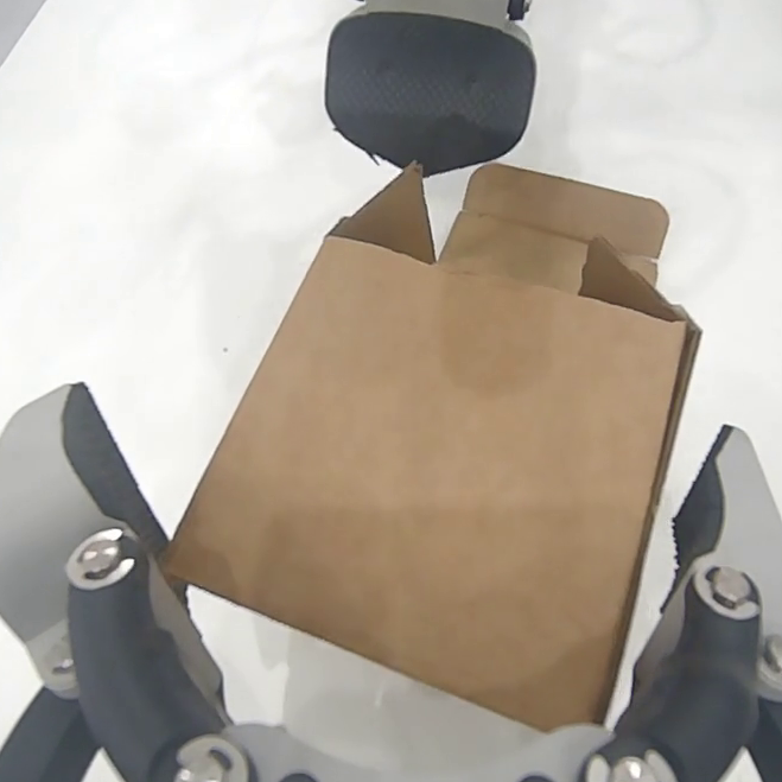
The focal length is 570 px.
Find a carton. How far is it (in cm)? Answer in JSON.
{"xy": [458, 445], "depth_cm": 9.7}
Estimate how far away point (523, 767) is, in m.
0.060
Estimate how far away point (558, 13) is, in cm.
27.6
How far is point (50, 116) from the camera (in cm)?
28.3
